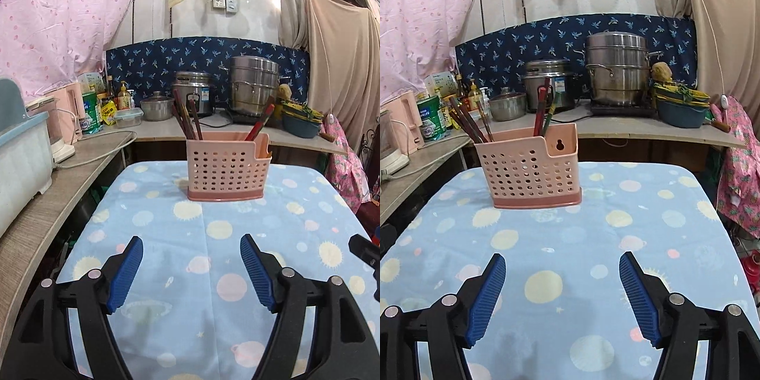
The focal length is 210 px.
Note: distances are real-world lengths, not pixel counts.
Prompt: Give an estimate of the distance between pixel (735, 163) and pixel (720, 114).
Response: Estimated: 34.7 centimetres.

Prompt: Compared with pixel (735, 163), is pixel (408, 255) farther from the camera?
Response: no

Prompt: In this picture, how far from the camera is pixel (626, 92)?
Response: Estimated at 79.8 centimetres.

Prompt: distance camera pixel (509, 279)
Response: Its depth is about 28.1 centimetres.

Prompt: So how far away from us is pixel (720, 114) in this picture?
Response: Pixel (720, 114) sits about 87.4 centimetres away.

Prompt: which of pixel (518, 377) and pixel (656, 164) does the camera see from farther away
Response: Pixel (656, 164).

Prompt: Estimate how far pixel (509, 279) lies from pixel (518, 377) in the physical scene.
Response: I'd say 14.6 centimetres.

